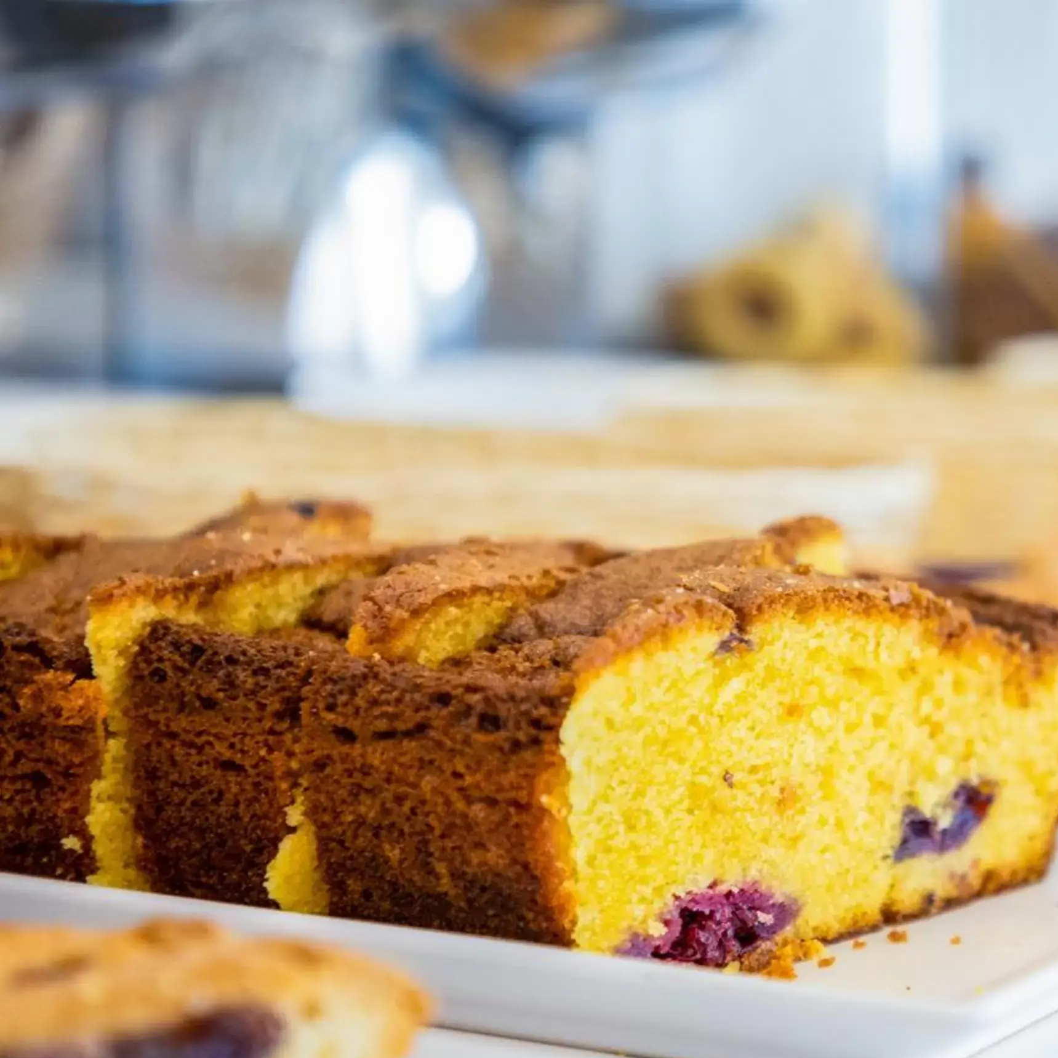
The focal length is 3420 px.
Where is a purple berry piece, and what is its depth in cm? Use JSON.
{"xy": [717, 925], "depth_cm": 52.4}
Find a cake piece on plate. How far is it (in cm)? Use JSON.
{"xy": [700, 757], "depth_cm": 51.5}
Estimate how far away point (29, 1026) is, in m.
0.394
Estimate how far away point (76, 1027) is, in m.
0.395
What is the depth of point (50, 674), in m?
0.531
